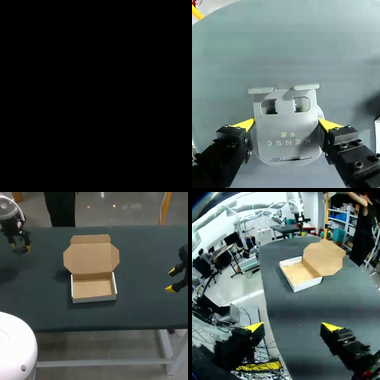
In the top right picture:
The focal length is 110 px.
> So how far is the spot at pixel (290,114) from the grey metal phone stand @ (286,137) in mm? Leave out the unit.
24
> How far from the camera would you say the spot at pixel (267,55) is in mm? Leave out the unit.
223
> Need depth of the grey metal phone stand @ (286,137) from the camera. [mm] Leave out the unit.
100
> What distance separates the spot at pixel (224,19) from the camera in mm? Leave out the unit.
219
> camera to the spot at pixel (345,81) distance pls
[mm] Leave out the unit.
227
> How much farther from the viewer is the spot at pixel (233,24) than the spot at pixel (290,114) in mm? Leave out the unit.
122
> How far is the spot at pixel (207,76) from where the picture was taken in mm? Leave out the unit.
220
